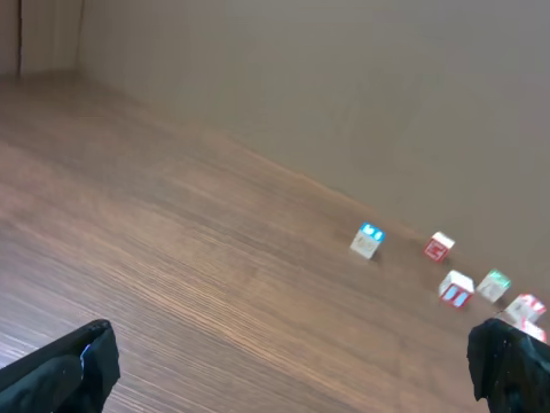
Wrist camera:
camera range to the point at (277, 293) (cm):
36.6
distance camera to the point at (124, 57) (cm):
64.4
the point at (527, 73) range from camera (cm):
47.9
the point at (238, 325) depth (cm):
31.8
the point at (270, 341) depth value (cm):
31.5
distance camera to the point at (78, 116) (cm):
52.7
the point at (290, 34) camera range (cm):
55.2
